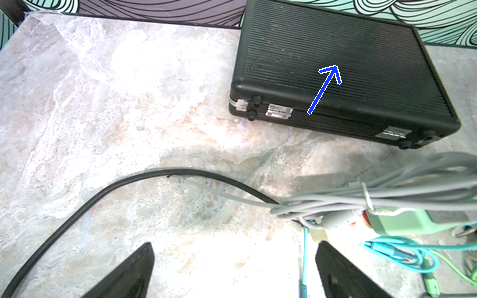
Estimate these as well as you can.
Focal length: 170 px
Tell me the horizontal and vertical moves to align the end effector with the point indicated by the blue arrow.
right by 139 mm, then up by 82 mm

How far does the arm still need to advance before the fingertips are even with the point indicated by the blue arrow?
about 193 mm

